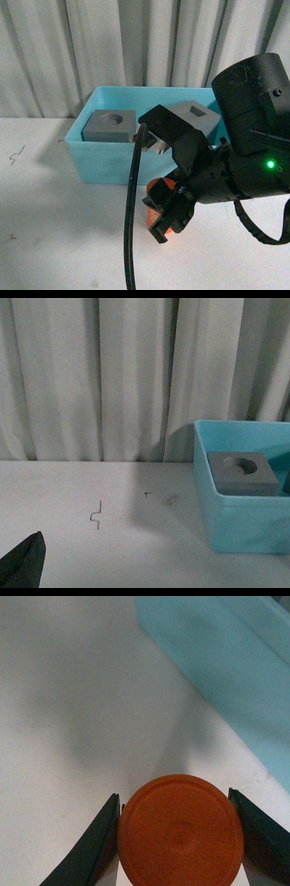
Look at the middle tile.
Input: Distance the end effector must still advance to draw even with the box at column 267, row 525? [metres] Leave out the unit.
Output: 0.241
Input: Check whether the box at column 267, row 525 lies right of the TCP. (Y/N)
Output: Y
